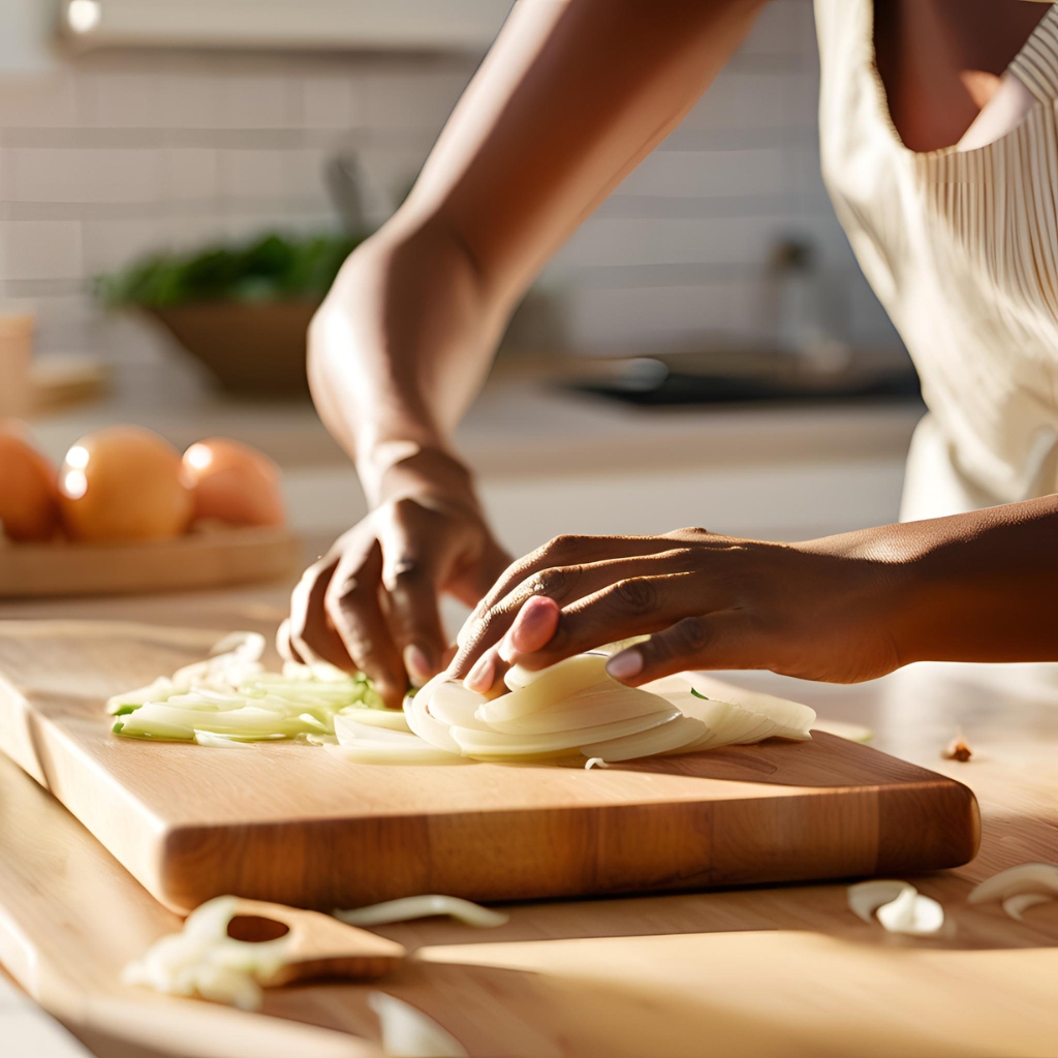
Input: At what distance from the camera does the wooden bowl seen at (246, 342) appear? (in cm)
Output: 322
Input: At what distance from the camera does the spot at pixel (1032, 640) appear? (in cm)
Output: 134
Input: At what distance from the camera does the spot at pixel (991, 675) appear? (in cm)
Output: 169
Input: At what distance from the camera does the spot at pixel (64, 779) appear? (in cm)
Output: 138
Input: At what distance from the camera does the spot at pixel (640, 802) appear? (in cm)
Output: 128
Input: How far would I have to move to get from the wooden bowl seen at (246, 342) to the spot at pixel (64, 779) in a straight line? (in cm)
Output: 188
